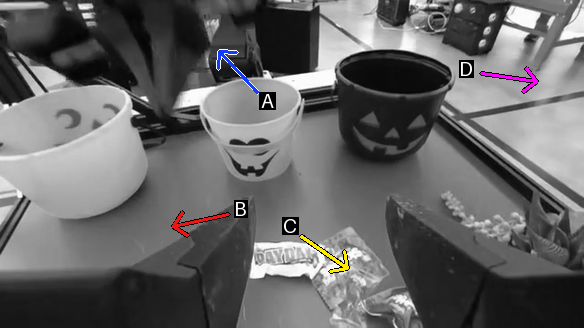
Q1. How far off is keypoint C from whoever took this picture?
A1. 0.345 m

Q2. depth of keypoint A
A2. 0.511 m

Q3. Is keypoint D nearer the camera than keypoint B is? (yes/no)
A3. no

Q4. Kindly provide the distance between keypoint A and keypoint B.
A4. 0.302 m

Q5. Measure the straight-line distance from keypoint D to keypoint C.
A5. 3.143 m

